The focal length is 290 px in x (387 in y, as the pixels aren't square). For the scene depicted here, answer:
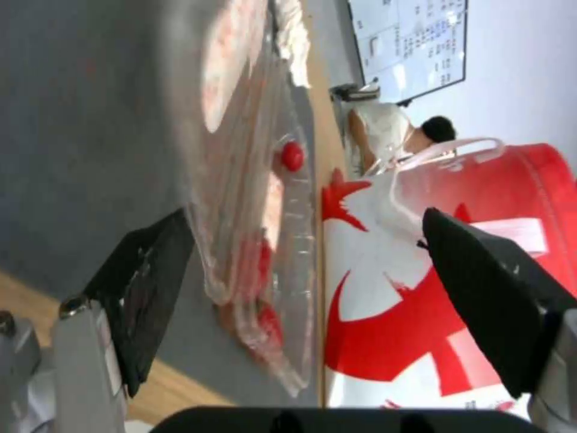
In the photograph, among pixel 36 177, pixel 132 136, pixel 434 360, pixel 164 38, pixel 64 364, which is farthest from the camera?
pixel 434 360

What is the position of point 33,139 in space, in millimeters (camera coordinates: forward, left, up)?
(95, 84, 19)

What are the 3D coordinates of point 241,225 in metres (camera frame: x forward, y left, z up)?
(0.203, 0.033, -0.004)

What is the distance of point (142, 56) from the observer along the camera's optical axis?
14.4 cm

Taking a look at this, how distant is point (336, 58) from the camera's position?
3.100 m

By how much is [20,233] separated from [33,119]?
0.095 ft

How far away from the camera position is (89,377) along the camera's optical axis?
0.199ft

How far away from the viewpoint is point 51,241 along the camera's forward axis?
0.319 ft

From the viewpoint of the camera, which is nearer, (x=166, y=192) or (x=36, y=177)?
(x=36, y=177)

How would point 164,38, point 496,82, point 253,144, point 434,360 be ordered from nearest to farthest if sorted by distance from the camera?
1. point 164,38
2. point 253,144
3. point 434,360
4. point 496,82

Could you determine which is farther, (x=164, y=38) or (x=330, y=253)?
(x=330, y=253)

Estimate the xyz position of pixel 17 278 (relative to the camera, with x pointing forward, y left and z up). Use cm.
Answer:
(8.8, 8.3, -1.4)

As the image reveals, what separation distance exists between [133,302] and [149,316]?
0.011m

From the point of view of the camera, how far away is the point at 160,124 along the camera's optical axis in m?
0.151

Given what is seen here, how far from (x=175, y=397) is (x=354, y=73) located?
3402 millimetres

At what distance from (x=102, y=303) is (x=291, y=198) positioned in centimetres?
22.6

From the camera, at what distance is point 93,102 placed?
0.383 ft

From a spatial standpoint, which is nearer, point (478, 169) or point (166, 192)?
point (166, 192)

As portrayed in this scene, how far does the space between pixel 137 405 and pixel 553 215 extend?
34.6 centimetres

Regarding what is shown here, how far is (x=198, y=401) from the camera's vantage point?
14.4 cm

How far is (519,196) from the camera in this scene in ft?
0.955

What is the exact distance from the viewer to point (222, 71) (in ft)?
0.706

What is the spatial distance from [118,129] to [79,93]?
0.018 meters
